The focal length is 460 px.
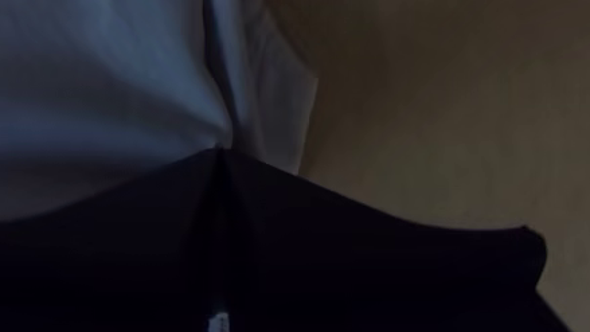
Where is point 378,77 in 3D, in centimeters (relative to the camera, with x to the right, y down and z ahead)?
(2.8, -2.8, 15.0)

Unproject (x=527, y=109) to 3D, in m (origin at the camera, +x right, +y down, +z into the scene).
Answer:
(0.088, -0.016, 0.159)

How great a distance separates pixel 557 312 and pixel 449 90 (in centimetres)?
10.7

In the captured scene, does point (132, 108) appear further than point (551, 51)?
No

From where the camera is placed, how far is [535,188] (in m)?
0.160

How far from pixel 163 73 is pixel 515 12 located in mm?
132

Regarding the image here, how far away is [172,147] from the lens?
11.8 cm

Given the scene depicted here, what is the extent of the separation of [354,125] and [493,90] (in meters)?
0.055

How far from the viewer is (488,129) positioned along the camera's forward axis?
0.157 m

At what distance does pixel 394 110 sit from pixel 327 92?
0.078 ft

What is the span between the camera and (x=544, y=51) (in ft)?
0.523

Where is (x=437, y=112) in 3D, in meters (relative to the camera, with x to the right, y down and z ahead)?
(0.049, -0.016, 0.154)

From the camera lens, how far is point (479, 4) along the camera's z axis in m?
0.155

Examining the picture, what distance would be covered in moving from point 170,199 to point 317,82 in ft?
0.292

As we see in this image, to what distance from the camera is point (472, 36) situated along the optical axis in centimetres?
15.5

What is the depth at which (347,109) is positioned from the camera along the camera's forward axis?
0.149 m

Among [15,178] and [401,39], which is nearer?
[15,178]

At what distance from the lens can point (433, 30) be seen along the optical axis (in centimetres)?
15.3

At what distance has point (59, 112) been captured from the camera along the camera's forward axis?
0.113 m

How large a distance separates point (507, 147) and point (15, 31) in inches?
6.58

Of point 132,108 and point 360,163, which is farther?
point 360,163
